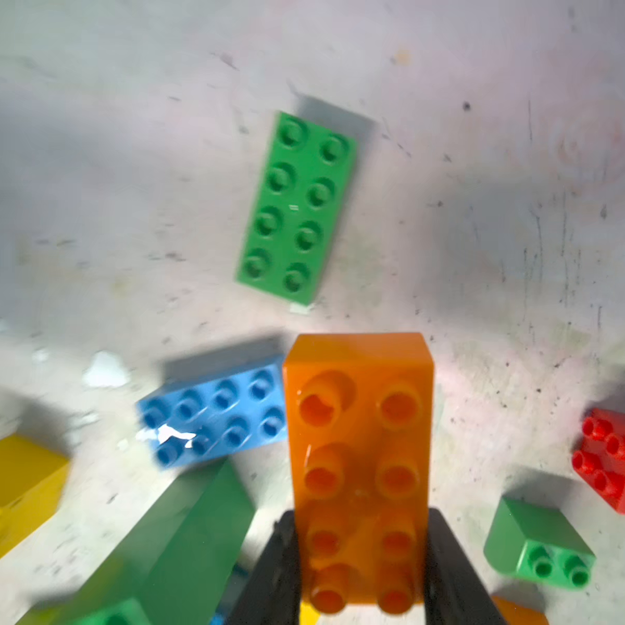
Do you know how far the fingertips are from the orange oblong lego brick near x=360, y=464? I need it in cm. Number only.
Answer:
2.9
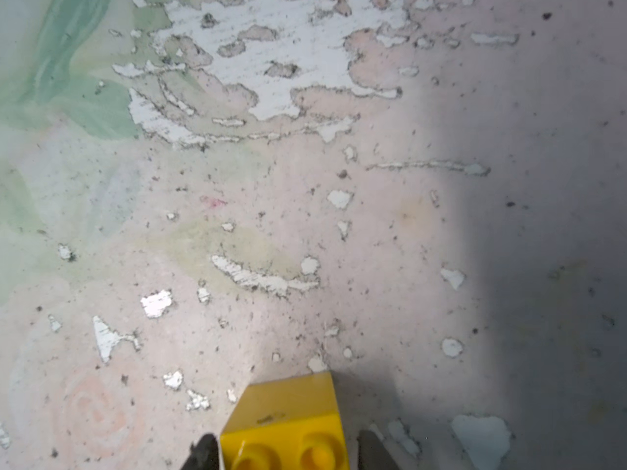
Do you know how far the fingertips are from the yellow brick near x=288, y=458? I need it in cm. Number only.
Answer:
1.5
